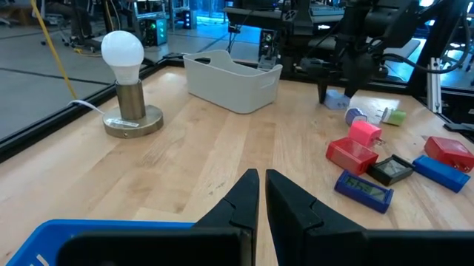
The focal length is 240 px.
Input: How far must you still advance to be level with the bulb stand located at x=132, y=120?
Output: The bulb stand located at x=132, y=120: 11.4 in.
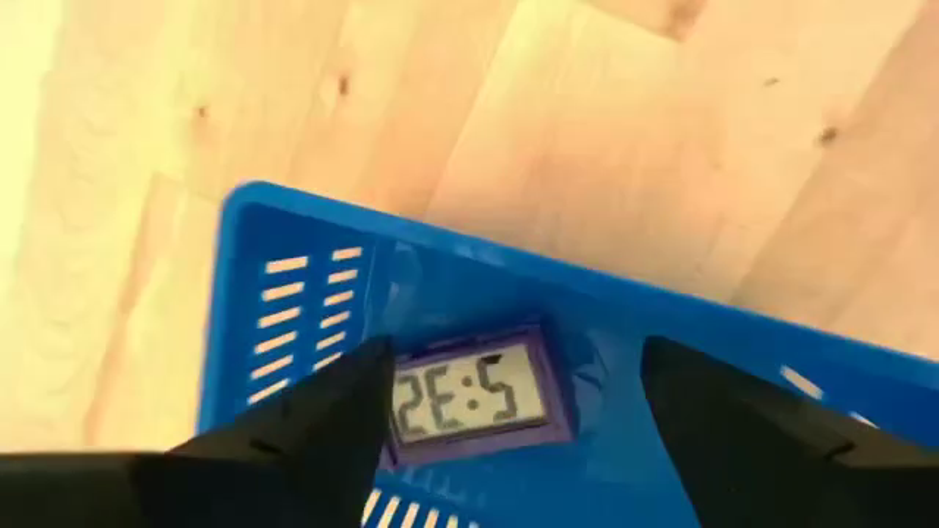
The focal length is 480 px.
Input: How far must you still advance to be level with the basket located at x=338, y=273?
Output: The basket located at x=338, y=273: 1.8 in.
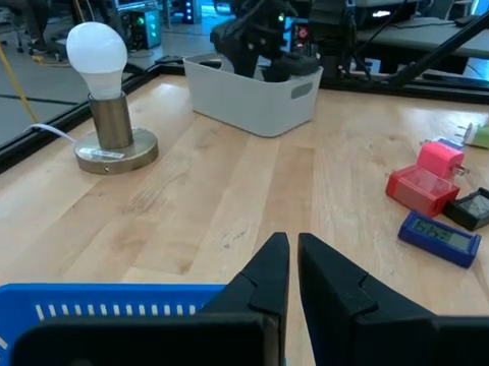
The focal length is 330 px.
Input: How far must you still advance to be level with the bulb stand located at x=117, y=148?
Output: The bulb stand located at x=117, y=148: 11.6 in.
